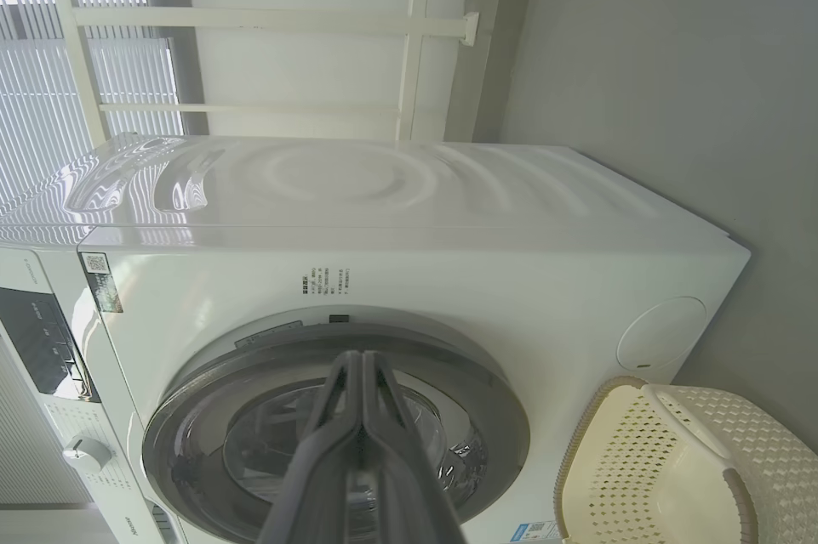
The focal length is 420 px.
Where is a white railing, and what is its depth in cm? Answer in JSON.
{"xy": [311, 21], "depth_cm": 106.0}
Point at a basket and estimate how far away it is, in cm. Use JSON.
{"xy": [700, 501], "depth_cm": 51.9}
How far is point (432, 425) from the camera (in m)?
0.530
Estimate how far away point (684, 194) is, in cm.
54.1
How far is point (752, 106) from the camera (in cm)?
44.2
